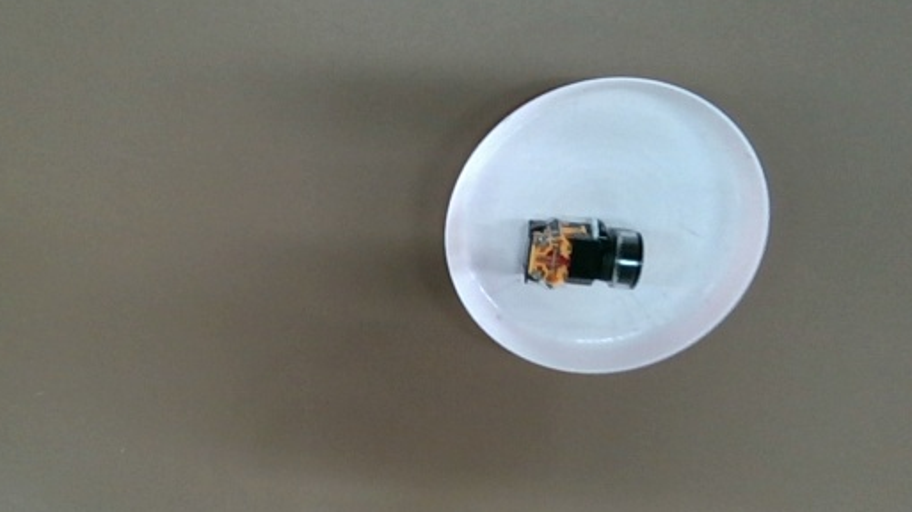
Estimate the white plate located at (632, 152)'s real width, not how big it looks in the image.
[A] 34.5 centimeters
[B] 64.5 centimeters
[C] 18.5 centimeters
[D] 9.9 centimeters
C
distance camera the white plate located at (632, 152)
[A] 81.1 centimeters
[B] 39.8 centimeters
B
